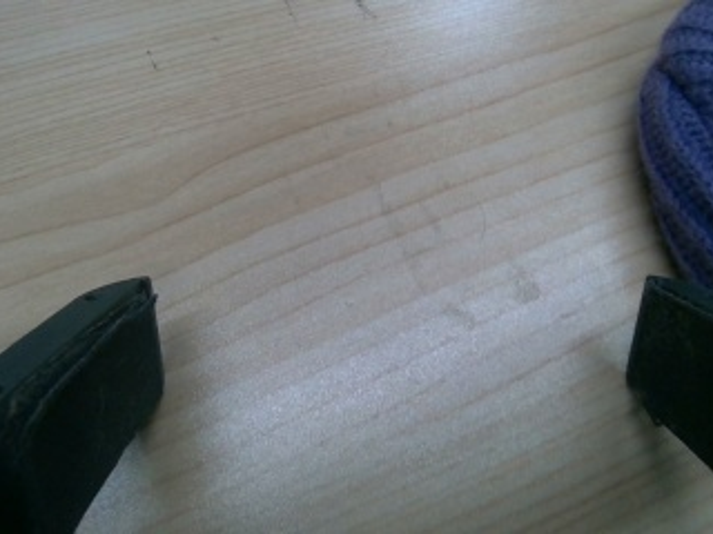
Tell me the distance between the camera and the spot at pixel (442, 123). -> about 12.6 centimeters
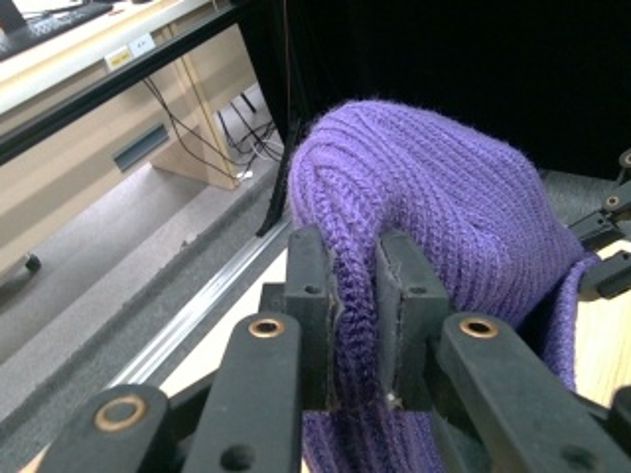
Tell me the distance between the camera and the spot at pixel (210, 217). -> about 160.1 centimeters
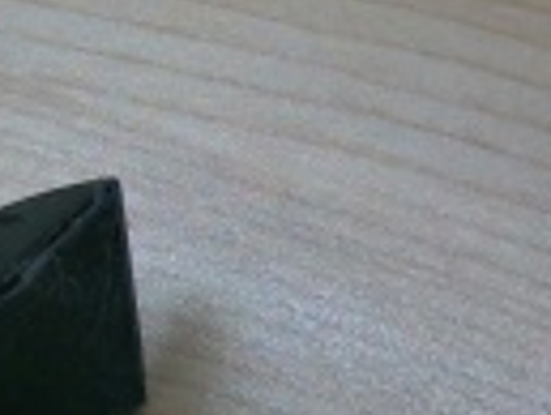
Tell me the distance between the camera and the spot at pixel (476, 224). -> about 10.2 centimeters
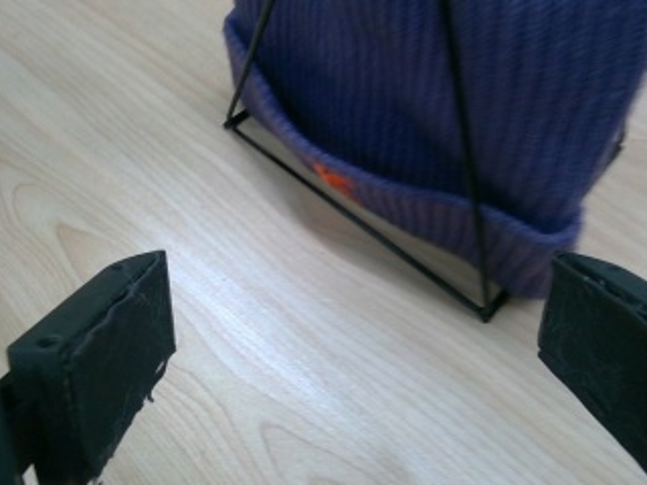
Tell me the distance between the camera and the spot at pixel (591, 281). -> about 8.1 centimeters
